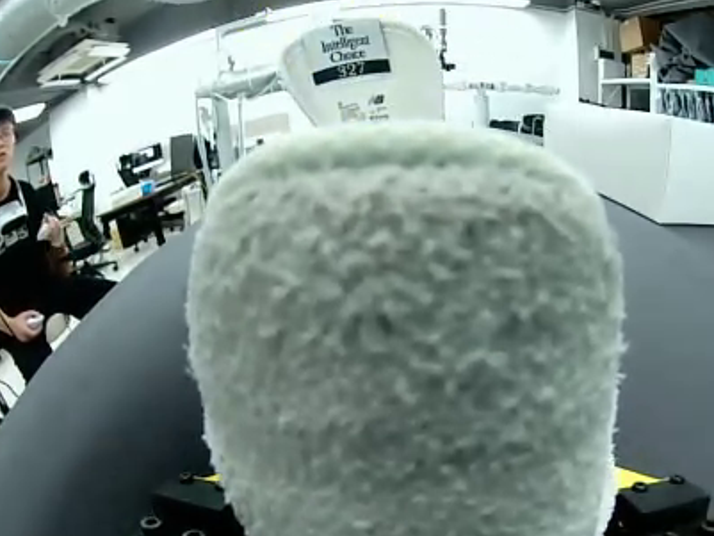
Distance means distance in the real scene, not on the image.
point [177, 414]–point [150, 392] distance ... 4 centimeters
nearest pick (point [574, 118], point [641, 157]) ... point [641, 157]
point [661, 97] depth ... 257 centimeters
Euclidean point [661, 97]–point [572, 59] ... 145 centimeters
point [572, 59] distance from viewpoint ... 366 centimeters
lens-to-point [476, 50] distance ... 372 centimeters
